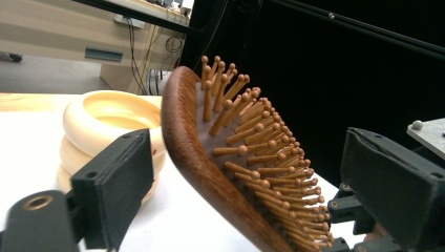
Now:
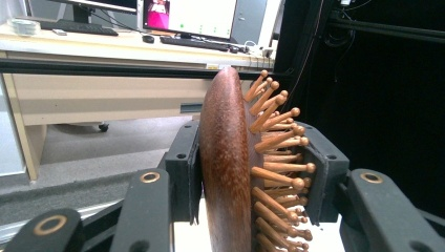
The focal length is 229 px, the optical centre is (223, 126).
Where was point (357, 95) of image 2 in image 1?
[259, 58]
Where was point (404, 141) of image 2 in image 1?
[289, 97]
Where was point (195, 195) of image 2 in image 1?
on the gripper
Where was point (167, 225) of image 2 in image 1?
on the gripper
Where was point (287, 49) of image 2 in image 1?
[202, 9]
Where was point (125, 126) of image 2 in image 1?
[6, 71]
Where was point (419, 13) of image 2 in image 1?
out of view
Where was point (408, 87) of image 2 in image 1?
[295, 53]
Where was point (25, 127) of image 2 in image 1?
out of view
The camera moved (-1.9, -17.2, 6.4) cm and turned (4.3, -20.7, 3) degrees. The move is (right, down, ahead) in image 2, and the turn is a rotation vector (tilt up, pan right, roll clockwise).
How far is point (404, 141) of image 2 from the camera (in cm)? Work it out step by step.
In image 1: (289, 97)
Lens distortion: small
Corrected for the turn = (289, 97) rotated by (-4.3, 20.7, -3) degrees = (391, 104)
Disparity in y = 104 - 141 = -37 px
Pixels from centre = 104 - 126 = -22 px
Depth = (focal length * move down - pixels from centre * move ahead) / disparity = (229 * (-17.2) - (-22) * 6.4) / (-37) = (-3938.8 - (-140.8)) / (-37) = -3798 / (-37) = 102.6 cm
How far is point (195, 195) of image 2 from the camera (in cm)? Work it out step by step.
In image 1: it moves with the camera, so can't triangulate
Estimated depth: about 8.4 cm
